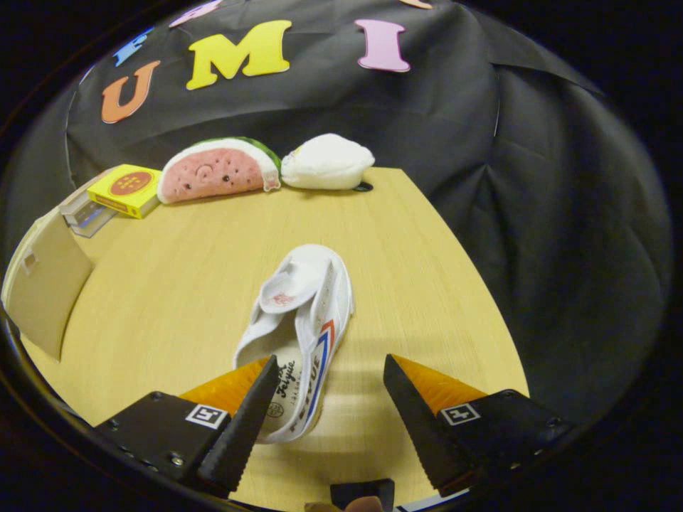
> please estimate depth for the plush watermelon slice @ [215, 171]
1. 39.5 cm
2. 59.1 cm
1.
> does the white plush toy @ [326, 162] exceed 93 cm in distance from the camera
1. Yes
2. No
2.
> What's the camera depth reading for the spot at [321, 391]?
1. 16.5 cm
2. 8.3 cm
1.
> I want the one farther from the camera, the spot at [375, 335] or the pale wooden bench @ [415, 284].
1. the pale wooden bench @ [415, 284]
2. the spot at [375, 335]
1.
> Q: distance between the spot at [375, 335] and the pale wooden bench @ [415, 284]?
1. 20.7 cm
2. 31.3 cm
3. 13.7 cm
4. 9.1 cm
4.
> Compute the depth of the spot at [306, 135] in camera coordinates.
1. 99.8 cm
2. 158.4 cm
3. 39.6 cm
4. 62.9 cm
4.
> How far apart are the plush watermelon slice @ [215, 171] and the white plush toy @ [326, 162] in real space, point to point?
1. 6.2 cm
2. 44.7 cm
3. 12.0 cm
4. 23.2 cm
4.
